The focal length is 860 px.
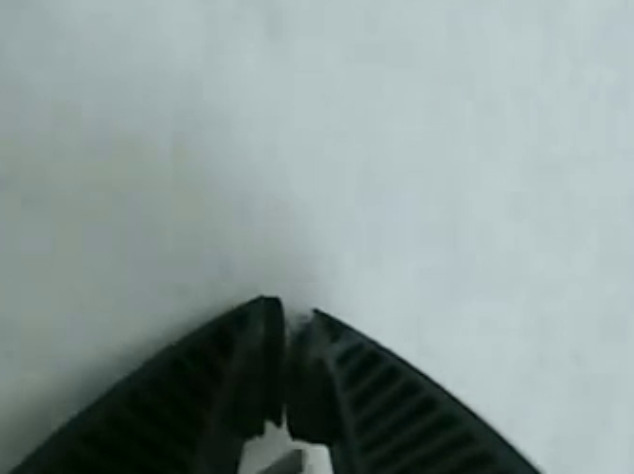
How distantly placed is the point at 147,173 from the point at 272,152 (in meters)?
0.020

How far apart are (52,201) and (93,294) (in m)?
0.015

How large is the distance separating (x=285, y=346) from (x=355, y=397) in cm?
2.5

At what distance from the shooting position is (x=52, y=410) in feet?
0.430

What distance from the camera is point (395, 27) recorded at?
5.54 inches

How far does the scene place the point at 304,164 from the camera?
5.46 inches

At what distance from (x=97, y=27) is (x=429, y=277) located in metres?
0.067

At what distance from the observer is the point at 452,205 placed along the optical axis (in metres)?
0.146

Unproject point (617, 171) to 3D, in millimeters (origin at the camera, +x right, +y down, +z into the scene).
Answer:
(53, -12, 153)

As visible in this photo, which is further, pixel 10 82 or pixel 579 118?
pixel 579 118

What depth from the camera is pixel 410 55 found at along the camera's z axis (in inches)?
5.58

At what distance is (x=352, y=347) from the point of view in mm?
121

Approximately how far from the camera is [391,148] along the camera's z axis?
14.2 cm

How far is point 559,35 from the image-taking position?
148mm

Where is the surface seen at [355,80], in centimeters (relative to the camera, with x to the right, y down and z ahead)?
(0.6, -2.6, 14.0)

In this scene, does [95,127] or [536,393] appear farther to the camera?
[536,393]

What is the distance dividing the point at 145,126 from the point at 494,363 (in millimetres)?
71

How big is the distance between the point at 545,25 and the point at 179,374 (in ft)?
0.282

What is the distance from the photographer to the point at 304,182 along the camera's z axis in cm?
13.9

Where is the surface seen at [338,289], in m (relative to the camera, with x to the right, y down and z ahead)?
(0.004, 0.009, 0.142)
